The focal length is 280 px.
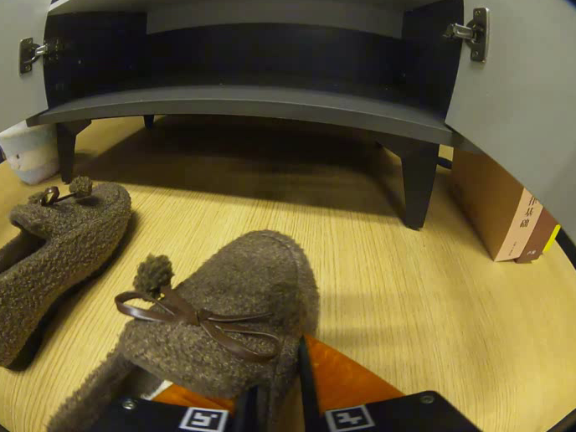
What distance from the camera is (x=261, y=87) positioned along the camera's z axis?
10.01 inches

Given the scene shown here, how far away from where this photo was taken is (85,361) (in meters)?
0.124

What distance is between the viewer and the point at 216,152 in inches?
15.41

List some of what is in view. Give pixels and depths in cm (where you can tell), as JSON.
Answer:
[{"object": "brown box", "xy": [502, 211]}, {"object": "shoe cabinet", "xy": [247, 106], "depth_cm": 20.6}, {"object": "pale container", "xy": [25, 152]}]

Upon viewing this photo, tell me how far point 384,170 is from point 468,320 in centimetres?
26.9

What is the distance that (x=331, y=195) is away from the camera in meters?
0.318

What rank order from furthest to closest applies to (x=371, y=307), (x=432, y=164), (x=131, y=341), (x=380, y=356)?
(x=432, y=164) > (x=371, y=307) > (x=380, y=356) > (x=131, y=341)

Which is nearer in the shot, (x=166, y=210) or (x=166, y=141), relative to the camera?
(x=166, y=210)

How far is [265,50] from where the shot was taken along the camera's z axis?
1.258ft

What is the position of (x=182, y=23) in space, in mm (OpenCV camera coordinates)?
(-184, -402, 332)

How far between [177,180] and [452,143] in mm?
321

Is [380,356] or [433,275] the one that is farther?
[433,275]

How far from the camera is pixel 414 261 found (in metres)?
0.235

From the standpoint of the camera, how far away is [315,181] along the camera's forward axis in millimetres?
342

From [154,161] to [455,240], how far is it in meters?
0.426

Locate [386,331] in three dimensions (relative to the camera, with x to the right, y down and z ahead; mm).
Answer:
(75, 98, 173)

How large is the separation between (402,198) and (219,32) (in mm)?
437

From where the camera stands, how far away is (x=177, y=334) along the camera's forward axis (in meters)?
0.094
